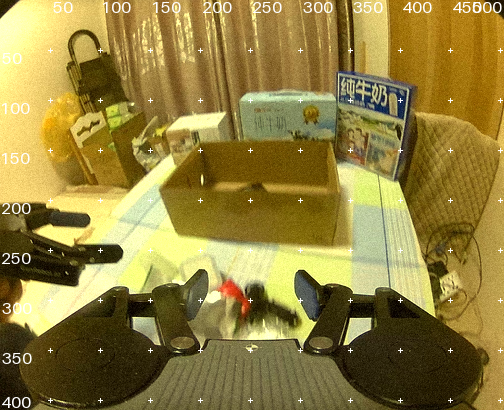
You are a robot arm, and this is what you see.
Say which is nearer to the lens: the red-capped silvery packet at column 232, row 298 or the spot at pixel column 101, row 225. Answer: the red-capped silvery packet at column 232, row 298
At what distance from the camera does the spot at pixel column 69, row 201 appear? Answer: roughly 1233mm
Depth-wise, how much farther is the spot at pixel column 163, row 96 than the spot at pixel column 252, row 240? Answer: roughly 1126mm
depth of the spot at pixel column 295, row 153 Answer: roughly 547mm
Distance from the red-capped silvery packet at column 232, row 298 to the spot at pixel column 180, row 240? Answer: roughly 226mm
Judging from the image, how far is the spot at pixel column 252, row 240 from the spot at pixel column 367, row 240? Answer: roughly 238mm
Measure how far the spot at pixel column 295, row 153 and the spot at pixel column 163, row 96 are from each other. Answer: roughly 1545mm
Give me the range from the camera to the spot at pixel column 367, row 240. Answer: roughly 444mm
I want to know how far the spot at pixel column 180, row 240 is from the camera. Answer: roughly 501mm
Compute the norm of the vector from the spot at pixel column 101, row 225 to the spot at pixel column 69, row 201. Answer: roughly 1044mm
